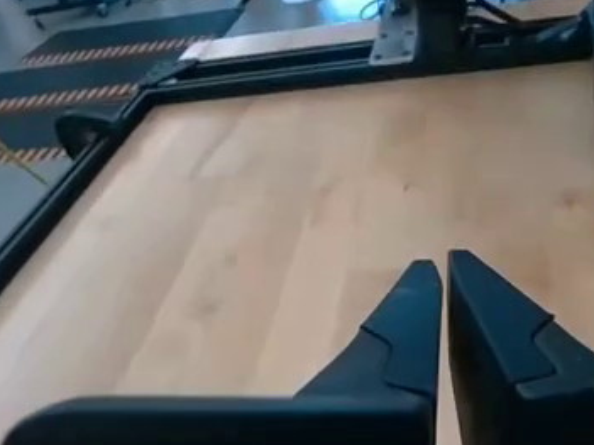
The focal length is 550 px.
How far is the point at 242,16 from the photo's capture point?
3609 mm

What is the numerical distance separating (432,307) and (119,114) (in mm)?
641

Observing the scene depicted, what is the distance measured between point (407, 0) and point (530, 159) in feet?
0.731

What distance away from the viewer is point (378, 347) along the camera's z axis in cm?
7.0

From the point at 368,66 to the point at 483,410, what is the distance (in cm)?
57.0

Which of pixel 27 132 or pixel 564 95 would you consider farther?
pixel 27 132

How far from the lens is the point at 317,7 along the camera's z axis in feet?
11.120

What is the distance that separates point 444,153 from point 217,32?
3.253 m

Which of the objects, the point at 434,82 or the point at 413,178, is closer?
the point at 413,178

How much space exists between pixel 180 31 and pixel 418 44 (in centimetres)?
338.4

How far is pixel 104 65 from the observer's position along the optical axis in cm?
352.5

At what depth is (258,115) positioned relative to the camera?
62.2 cm

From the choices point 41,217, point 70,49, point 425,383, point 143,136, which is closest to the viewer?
point 425,383

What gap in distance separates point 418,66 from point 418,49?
1.9cm

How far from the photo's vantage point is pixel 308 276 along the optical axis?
41.1 cm

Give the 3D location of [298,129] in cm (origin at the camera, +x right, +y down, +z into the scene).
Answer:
(0.3, -9.7, 57.6)

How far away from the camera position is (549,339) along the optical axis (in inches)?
2.66

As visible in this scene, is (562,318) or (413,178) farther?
(413,178)

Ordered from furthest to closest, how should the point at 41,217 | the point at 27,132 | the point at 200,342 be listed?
the point at 27,132, the point at 41,217, the point at 200,342

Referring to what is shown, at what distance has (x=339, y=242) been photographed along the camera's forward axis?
43.0 cm

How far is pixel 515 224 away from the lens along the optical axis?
1.274ft

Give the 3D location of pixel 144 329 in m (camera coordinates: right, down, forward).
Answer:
(-0.108, 0.077, 0.421)

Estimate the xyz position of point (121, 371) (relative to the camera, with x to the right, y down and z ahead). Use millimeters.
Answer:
(-117, 101, 398)
